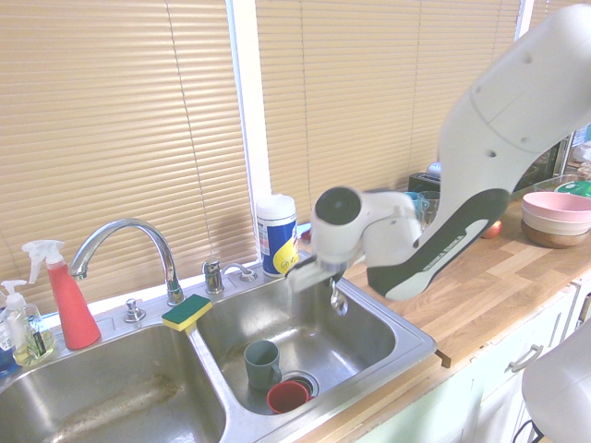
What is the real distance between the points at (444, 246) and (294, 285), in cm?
30.9
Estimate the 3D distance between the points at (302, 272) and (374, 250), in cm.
17.3
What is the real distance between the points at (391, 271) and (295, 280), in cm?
21.4
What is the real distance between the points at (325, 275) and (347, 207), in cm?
22.3
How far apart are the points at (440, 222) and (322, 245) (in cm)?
18.6
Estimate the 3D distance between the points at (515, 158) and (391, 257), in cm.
21.0
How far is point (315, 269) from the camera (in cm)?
68.9
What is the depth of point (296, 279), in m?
0.69
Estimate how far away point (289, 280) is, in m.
0.70
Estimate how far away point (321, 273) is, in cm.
71.5
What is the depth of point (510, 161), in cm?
40.6
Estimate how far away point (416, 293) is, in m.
0.56
